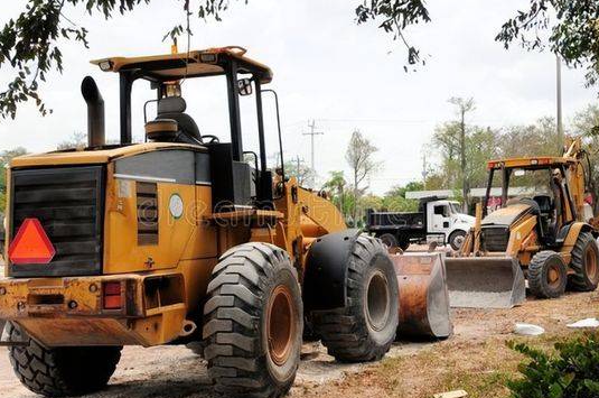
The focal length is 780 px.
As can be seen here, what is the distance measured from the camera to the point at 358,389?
6.91 m

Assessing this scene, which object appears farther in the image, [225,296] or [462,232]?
[462,232]

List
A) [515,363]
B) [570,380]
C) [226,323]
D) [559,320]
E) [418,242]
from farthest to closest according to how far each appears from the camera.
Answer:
1. [418,242]
2. [559,320]
3. [515,363]
4. [226,323]
5. [570,380]

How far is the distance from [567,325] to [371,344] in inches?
142

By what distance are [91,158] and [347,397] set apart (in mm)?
2906

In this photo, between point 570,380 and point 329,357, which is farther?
point 329,357

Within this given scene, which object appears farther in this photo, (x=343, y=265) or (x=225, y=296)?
(x=343, y=265)

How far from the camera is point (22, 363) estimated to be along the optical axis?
271 inches

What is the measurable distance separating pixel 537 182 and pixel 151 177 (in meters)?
38.5

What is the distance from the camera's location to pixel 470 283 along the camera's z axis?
13.3m

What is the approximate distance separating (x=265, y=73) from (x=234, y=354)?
3157mm

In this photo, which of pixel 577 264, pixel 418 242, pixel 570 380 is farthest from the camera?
pixel 418 242

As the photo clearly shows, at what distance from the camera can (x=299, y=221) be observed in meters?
8.25

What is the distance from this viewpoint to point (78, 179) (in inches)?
233

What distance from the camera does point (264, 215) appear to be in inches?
283

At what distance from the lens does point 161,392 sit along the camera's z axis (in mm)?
7212

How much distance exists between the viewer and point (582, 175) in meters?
16.0

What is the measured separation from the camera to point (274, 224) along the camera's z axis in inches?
299

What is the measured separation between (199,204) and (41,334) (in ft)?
5.70

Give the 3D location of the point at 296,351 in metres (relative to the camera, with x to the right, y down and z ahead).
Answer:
(-0.03, 1.35, 6.90)

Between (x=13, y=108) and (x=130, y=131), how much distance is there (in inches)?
77.6

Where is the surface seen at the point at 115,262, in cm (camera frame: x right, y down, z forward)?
(-140, 49, 590)

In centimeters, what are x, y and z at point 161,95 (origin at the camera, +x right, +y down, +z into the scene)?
(-141, -106, 794)
